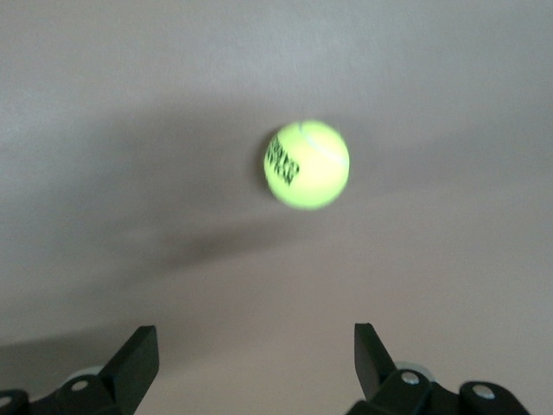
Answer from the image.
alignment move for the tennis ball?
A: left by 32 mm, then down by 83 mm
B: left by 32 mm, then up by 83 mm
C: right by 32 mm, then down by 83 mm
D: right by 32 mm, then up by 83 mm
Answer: D
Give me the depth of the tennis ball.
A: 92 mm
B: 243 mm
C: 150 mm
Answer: B
